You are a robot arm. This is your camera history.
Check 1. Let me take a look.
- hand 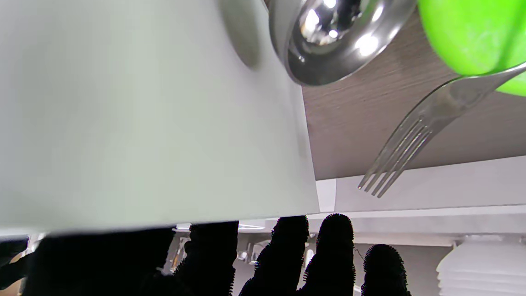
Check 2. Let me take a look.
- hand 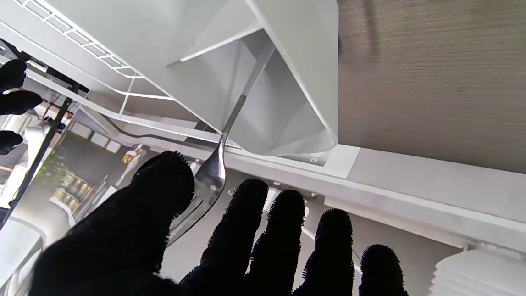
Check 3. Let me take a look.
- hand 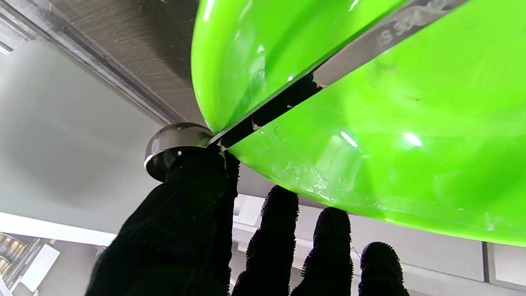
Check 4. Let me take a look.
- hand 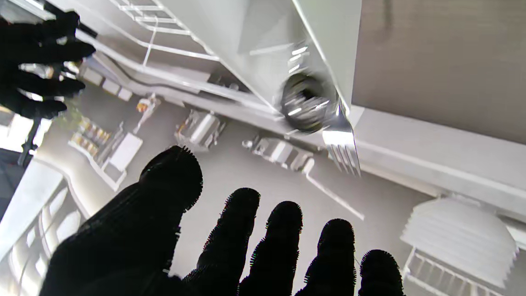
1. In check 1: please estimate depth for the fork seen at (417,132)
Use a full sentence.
The fork seen at (417,132) is at a depth of 10.0 cm.
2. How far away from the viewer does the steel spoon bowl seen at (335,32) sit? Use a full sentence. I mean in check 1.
The steel spoon bowl seen at (335,32) sits 6.1 cm from the camera.
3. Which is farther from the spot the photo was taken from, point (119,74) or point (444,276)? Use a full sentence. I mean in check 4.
Checking point (119,74) against point (444,276), the farther from the camera turns out to be point (119,74).
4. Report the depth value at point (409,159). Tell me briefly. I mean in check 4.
Point (409,159) is at a depth of 36.7 cm.
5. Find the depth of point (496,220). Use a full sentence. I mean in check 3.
Seen from the camera, point (496,220) lies at a depth of 13.0 cm.
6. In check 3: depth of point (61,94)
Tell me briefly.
The depth of point (61,94) is 13.0 cm.
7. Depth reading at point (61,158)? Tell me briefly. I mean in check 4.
In camera coordinates, point (61,158) has a depth of 83.3 cm.
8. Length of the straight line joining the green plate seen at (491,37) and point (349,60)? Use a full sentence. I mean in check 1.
The vector from the green plate seen at (491,37) to point (349,60) has a length of 5.3 cm.
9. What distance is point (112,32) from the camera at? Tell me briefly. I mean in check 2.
The depth at point (112,32) is 8.7 cm.
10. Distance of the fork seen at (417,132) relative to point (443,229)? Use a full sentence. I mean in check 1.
The Euclidean distance from point (443,229) to the fork seen at (417,132) measures 27.4 cm.
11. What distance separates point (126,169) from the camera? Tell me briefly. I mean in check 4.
The depth of point (126,169) is 62.8 cm.
